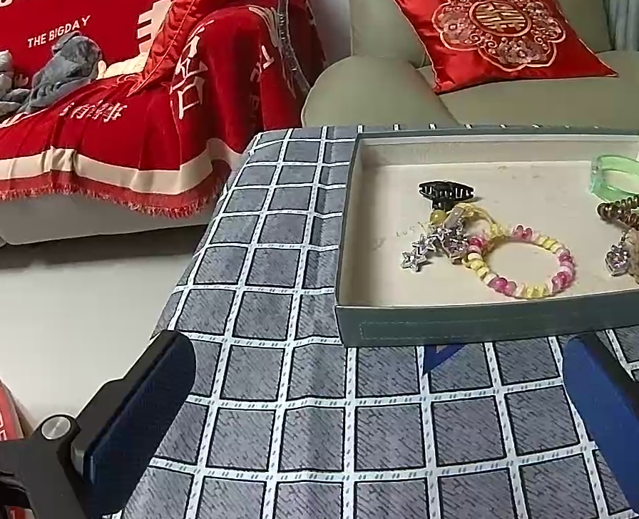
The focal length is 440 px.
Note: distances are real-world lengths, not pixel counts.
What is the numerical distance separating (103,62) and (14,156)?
0.509 meters

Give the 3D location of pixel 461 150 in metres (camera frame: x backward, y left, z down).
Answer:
(-0.375, -0.128, -0.098)

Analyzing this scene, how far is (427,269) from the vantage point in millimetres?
285

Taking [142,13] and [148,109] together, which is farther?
[142,13]

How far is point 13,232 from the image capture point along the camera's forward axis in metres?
1.094

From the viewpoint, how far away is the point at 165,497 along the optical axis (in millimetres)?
193

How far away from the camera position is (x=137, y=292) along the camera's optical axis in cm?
113.2

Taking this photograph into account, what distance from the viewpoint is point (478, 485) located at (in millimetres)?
176

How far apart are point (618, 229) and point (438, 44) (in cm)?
71.9

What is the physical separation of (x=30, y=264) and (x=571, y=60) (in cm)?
168.3

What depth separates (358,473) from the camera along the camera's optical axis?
19.4 centimetres

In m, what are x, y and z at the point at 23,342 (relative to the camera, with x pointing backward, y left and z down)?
(-1.037, 0.848, 0.259)

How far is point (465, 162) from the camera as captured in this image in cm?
38.1

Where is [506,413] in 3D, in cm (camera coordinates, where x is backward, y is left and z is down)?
(-20.2, -9.3, 8.2)

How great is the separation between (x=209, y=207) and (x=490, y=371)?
0.795 metres

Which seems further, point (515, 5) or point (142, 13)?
point (142, 13)

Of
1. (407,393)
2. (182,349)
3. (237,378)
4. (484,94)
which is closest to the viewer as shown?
(182,349)

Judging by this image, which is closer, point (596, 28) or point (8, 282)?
point (596, 28)

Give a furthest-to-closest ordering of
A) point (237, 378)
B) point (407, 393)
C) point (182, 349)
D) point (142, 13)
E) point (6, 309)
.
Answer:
point (142, 13) → point (6, 309) → point (237, 378) → point (407, 393) → point (182, 349)

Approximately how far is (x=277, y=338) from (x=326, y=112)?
498 mm

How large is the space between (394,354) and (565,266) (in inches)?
5.00

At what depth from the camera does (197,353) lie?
0.260m

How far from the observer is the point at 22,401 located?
0.893m
